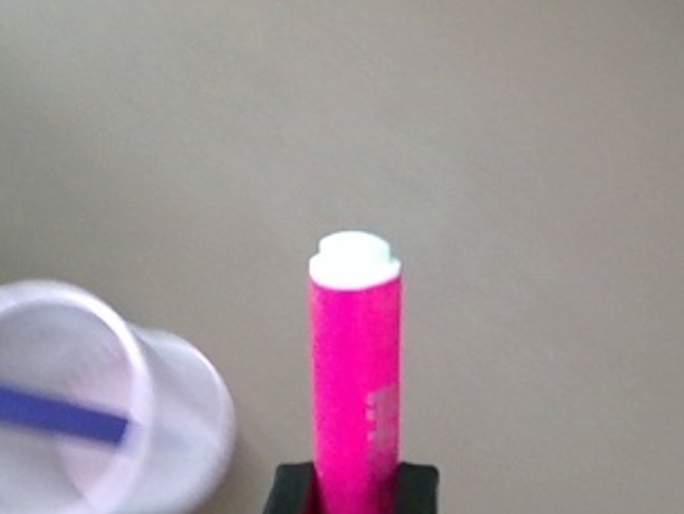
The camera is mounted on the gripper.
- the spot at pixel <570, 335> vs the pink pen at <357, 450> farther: spot at pixel <570, 335>
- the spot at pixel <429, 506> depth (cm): 14.5
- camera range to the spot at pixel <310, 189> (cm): 41.8
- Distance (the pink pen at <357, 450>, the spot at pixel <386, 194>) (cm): 27.5
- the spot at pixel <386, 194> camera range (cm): 41.0
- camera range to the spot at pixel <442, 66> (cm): 42.1
